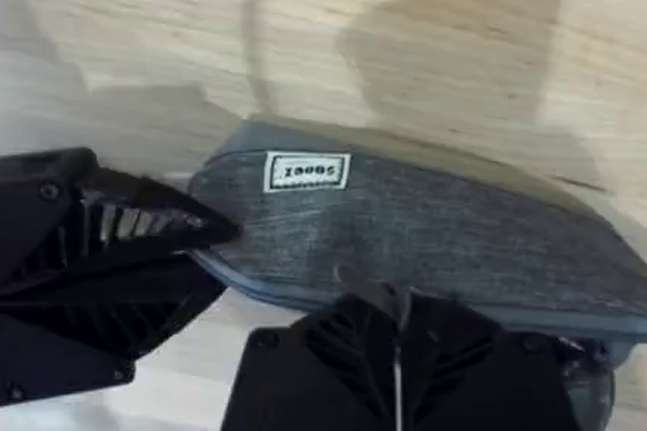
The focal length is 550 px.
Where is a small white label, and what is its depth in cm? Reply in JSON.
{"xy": [297, 172], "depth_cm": 23.9}
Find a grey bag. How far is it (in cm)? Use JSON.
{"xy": [334, 206], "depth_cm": 23.4}
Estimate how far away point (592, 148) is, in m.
0.27
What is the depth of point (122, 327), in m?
0.21
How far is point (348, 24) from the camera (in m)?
0.25
